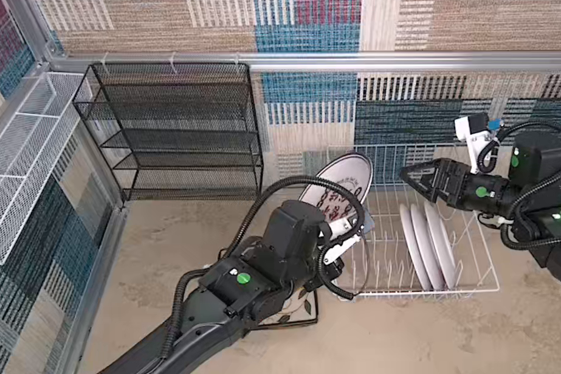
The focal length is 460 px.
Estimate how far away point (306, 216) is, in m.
0.55
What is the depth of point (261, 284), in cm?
52.2
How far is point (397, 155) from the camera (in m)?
1.19
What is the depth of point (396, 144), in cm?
117.3
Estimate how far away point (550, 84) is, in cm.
104.1
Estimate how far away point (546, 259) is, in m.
0.58
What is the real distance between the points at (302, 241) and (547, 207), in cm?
33.9
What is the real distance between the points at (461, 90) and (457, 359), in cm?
59.6
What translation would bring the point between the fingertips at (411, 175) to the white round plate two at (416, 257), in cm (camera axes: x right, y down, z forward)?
3.6, 14.2, 13.8
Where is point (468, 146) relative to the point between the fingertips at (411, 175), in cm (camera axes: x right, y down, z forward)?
7.2, -3.5, -7.0
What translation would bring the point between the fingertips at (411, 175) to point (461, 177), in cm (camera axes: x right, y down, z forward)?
5.3, 1.6, -9.5
